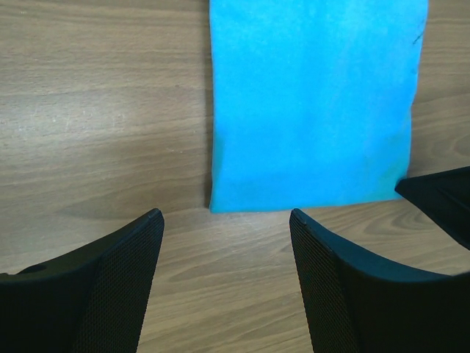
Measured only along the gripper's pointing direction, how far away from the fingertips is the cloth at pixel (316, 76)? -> 13.1 cm.
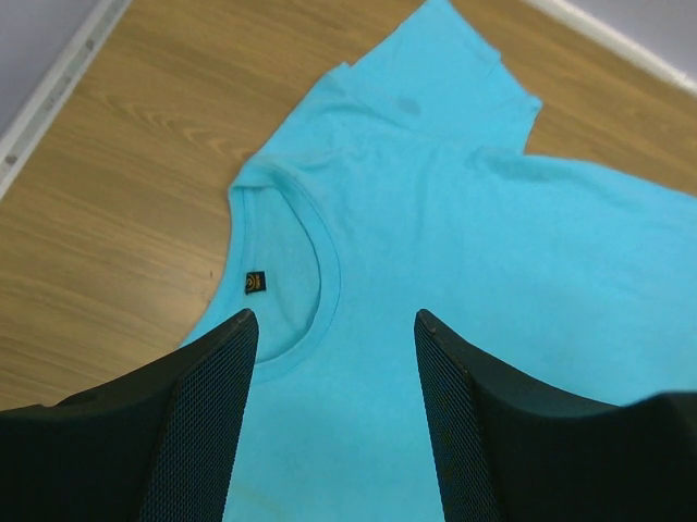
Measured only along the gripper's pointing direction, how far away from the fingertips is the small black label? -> 12.8 cm.
